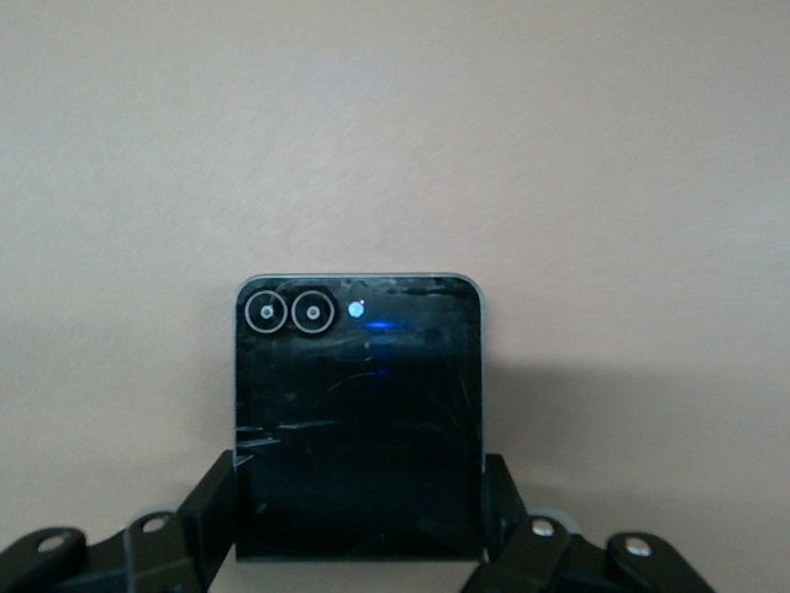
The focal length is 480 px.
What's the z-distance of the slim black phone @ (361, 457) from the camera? 14.2 cm
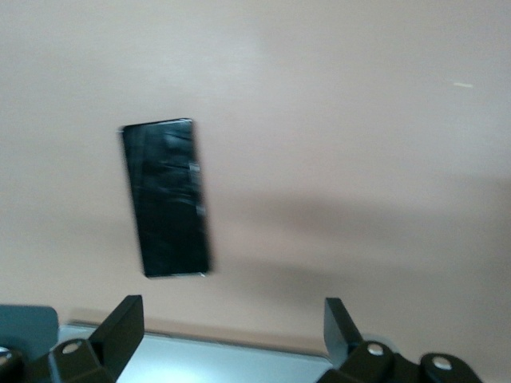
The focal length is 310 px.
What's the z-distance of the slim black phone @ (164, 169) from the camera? 30.5 cm
